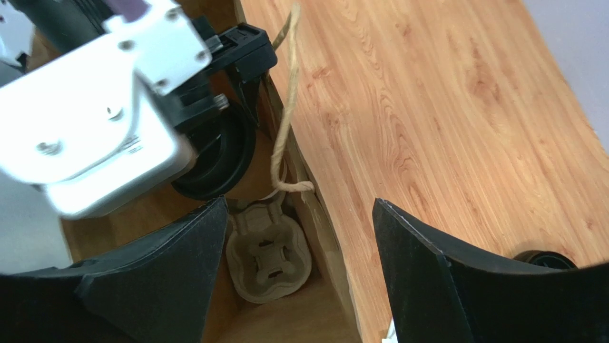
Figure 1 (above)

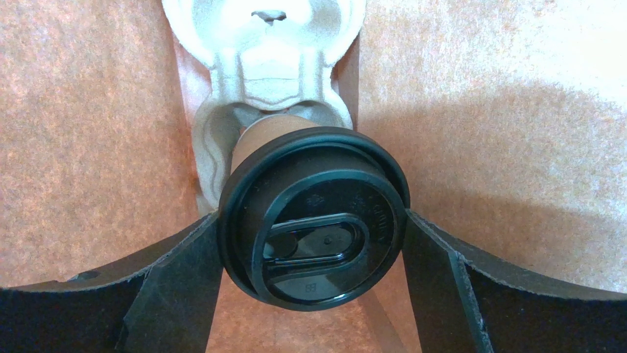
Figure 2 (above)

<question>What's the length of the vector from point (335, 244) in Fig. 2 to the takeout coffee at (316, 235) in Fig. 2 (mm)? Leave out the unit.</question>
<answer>10</answer>
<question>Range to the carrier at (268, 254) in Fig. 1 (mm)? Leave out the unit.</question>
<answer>441</answer>
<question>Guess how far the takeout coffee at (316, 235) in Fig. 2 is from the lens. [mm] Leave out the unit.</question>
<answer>126</answer>
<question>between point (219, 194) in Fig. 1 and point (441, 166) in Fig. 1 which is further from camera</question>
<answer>point (441, 166) in Fig. 1</answer>
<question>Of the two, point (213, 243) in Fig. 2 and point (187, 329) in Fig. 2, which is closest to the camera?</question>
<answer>point (187, 329) in Fig. 2</answer>
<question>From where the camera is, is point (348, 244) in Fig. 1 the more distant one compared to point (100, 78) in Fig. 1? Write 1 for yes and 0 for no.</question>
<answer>1</answer>
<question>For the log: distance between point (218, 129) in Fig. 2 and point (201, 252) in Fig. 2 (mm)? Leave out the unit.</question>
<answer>133</answer>
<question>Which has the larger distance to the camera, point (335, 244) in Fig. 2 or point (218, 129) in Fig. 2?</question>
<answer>point (218, 129) in Fig. 2</answer>
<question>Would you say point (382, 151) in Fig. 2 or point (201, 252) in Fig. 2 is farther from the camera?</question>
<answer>point (382, 151) in Fig. 2</answer>
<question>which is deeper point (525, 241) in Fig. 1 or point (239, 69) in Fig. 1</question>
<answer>point (525, 241) in Fig. 1</answer>
